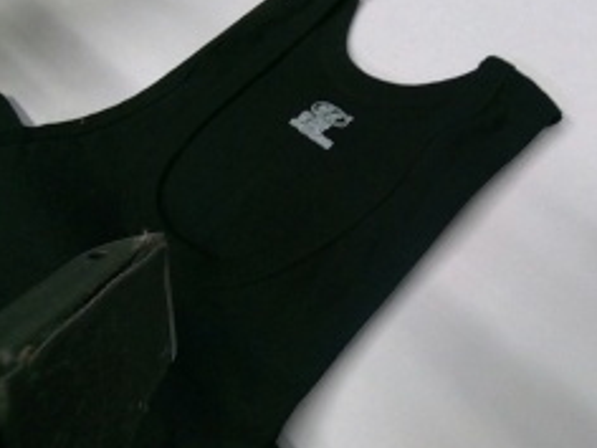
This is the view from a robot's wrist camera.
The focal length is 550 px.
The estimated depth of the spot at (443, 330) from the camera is 21.3 cm.
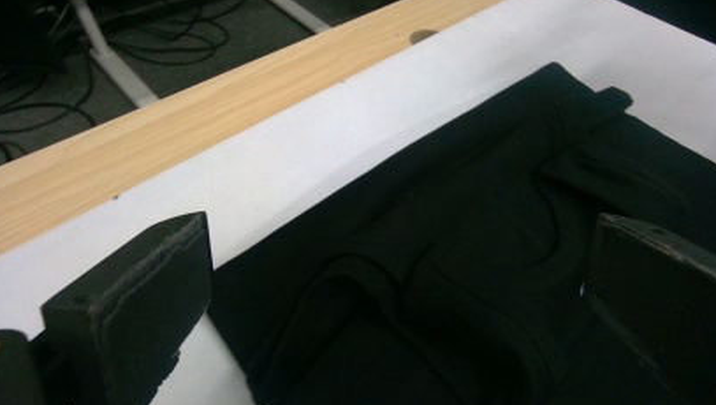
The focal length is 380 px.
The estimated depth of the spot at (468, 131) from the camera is 29.3 cm.
